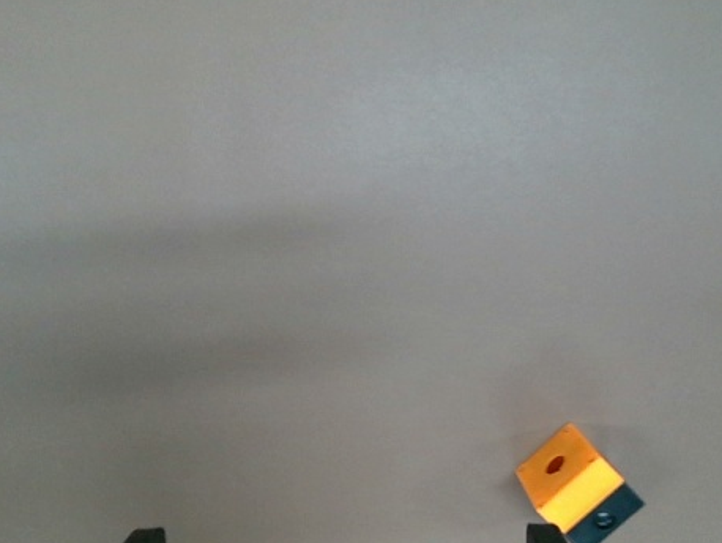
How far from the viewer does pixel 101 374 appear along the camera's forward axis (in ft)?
1.801

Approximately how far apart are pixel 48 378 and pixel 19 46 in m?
0.276

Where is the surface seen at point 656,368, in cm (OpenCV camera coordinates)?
(28.0, 9.2, 55.9)

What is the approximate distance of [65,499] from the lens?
1.865ft

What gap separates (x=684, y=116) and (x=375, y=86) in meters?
0.267

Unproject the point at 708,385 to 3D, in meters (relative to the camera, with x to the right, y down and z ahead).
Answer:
(0.335, 0.110, 0.563)

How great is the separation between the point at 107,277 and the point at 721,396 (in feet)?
1.899

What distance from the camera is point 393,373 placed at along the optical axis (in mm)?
555

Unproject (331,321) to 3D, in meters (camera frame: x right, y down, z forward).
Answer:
(-0.025, 0.045, 0.545)

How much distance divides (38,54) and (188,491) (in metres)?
0.395

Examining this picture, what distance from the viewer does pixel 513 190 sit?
528 millimetres

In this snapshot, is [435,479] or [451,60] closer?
[451,60]

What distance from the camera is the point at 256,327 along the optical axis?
545mm

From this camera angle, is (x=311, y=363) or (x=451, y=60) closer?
(x=451, y=60)

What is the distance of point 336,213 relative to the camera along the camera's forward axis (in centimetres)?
52.9

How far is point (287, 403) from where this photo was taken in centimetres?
55.7

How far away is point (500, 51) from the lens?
509 mm

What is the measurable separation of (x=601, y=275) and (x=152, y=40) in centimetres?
42.8

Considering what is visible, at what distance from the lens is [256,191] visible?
0.525 metres

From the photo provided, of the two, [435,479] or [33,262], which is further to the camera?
[435,479]
